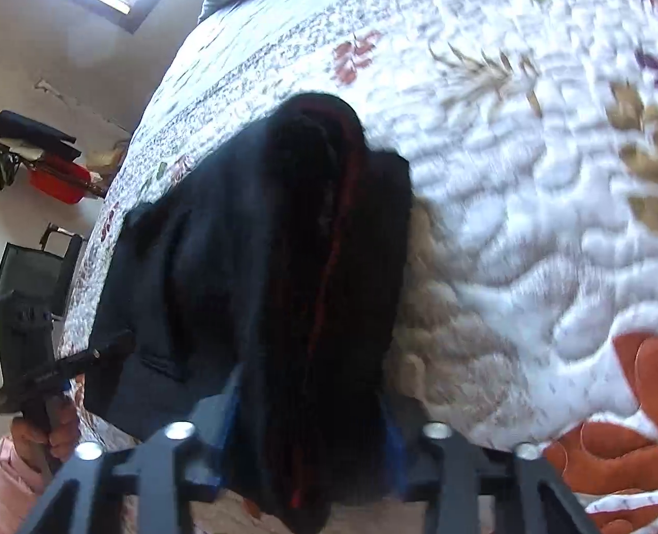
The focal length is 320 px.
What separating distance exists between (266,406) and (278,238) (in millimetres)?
55

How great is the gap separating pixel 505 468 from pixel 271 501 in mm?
81

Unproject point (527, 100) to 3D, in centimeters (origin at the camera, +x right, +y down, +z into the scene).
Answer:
(10.2, -8.8, 12.3)

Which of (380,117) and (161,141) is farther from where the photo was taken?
(161,141)

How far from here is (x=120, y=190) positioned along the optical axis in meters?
0.628

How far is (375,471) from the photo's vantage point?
0.337 ft

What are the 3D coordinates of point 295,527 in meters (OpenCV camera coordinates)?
(-0.012, 0.105, 0.096)

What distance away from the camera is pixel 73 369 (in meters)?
0.185

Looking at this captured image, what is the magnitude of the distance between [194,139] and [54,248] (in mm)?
2007

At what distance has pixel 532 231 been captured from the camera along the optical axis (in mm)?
106

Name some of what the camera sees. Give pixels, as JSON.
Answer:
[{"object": "dark chair", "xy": [29, 277]}, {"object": "pants", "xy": [256, 246]}]

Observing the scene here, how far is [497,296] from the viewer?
0.107m

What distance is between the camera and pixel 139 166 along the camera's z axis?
60.2 cm

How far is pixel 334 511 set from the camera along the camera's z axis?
0.113 metres

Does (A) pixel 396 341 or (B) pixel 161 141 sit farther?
(B) pixel 161 141

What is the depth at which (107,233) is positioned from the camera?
550 mm

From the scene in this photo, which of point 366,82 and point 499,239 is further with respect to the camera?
point 366,82

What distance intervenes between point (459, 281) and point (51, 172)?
236.1 cm
